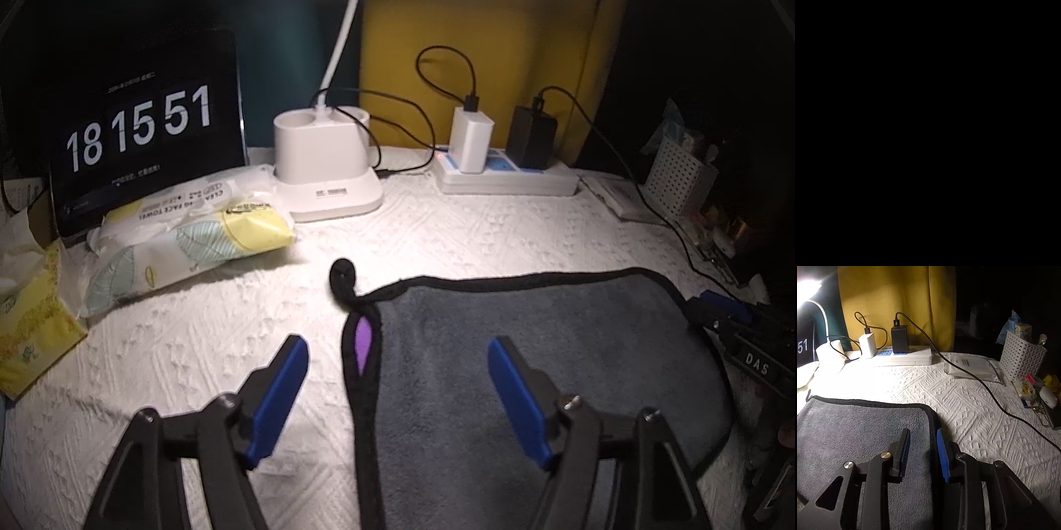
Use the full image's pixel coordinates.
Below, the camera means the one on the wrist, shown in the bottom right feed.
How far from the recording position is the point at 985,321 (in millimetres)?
279

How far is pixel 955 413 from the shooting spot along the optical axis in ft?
0.659

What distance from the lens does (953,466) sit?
0.072m

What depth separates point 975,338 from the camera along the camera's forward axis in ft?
1.059

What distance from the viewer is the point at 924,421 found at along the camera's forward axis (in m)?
0.170

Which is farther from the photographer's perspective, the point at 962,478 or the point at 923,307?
the point at 923,307

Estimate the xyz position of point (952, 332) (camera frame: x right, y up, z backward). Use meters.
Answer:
(0.067, 0.185, -0.312)

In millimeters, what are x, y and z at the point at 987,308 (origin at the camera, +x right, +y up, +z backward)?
(162, 244, -249)

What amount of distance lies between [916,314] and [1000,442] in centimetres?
32.9

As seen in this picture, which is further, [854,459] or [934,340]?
[934,340]

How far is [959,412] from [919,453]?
9.8 centimetres

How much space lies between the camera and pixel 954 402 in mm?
219

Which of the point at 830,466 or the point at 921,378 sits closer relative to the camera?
the point at 830,466

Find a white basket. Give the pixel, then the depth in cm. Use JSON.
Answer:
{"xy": [1022, 357], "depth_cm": 22.3}

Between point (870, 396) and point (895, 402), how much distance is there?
5.3 centimetres

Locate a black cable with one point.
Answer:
[995,398]

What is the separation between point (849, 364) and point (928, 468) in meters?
0.338

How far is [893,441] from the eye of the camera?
14.8cm

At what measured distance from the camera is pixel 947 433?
0.567ft
